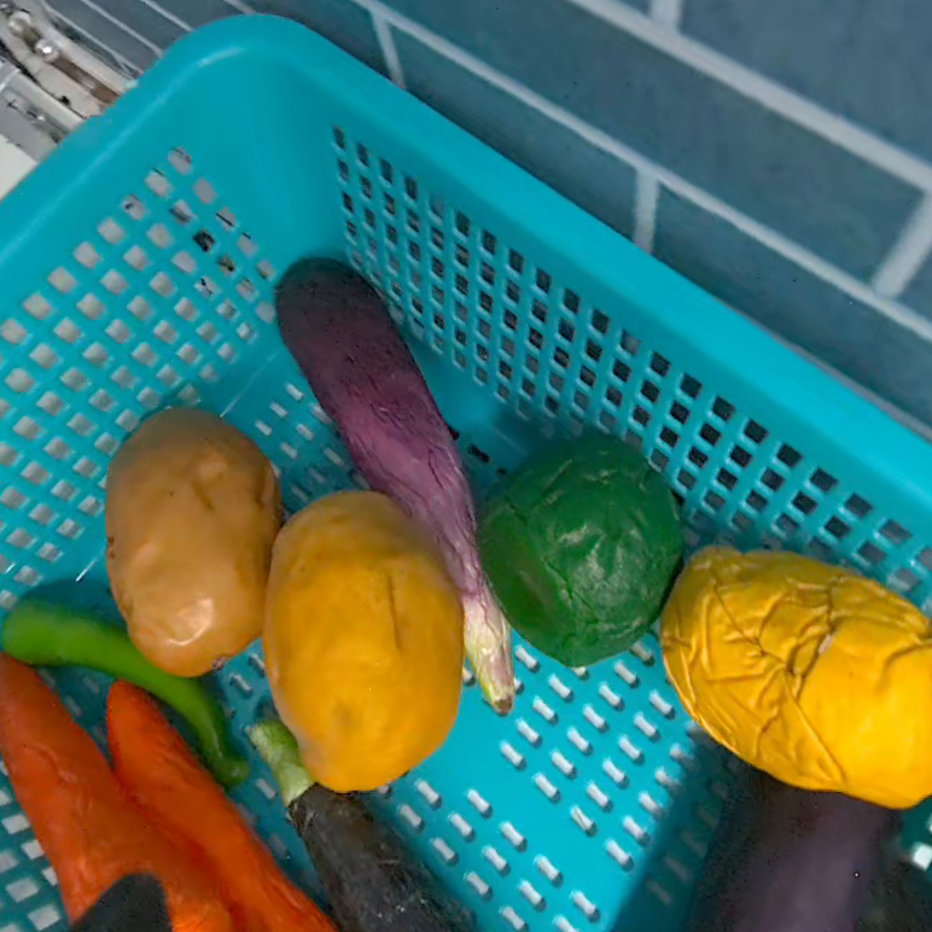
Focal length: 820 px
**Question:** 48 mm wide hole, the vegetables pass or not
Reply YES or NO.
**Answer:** NO

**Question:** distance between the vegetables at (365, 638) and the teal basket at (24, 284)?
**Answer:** 147 mm

